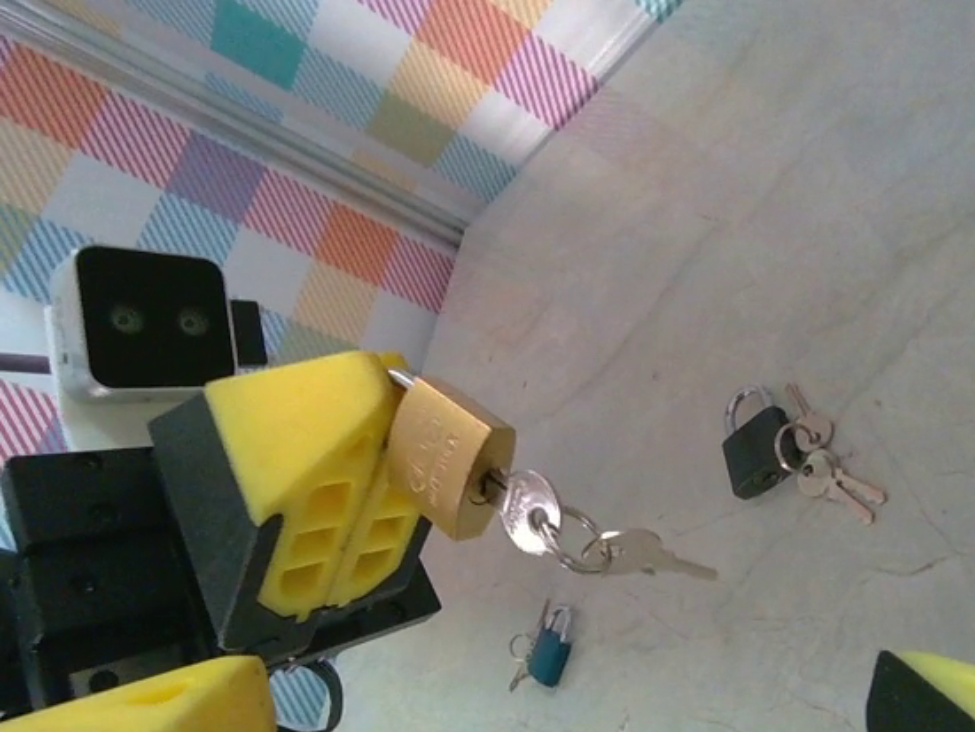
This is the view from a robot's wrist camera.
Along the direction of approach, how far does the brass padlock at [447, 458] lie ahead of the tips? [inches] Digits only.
1.8
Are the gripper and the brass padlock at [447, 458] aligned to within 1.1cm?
no
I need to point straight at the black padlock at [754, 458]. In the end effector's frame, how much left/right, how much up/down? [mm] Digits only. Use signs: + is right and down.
78, 66
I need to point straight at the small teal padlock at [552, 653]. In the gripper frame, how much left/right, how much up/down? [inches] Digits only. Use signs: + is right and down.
-0.2, 7.9
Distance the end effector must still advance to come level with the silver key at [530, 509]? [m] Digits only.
0.038
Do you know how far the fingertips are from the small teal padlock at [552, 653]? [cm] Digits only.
29.4
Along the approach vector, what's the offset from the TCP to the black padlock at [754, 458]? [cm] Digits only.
18.6
